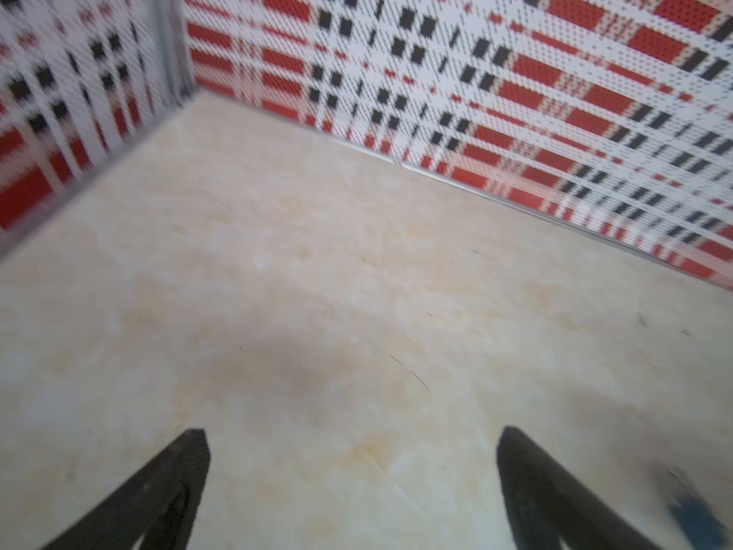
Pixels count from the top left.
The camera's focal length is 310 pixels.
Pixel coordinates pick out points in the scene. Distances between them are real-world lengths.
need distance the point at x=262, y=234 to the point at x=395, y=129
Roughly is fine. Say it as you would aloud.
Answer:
thirty-two centimetres
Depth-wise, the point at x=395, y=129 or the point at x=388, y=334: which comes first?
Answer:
the point at x=388, y=334
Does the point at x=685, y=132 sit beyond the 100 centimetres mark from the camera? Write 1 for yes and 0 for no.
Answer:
0
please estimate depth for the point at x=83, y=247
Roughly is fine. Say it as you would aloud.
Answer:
twenty-nine centimetres
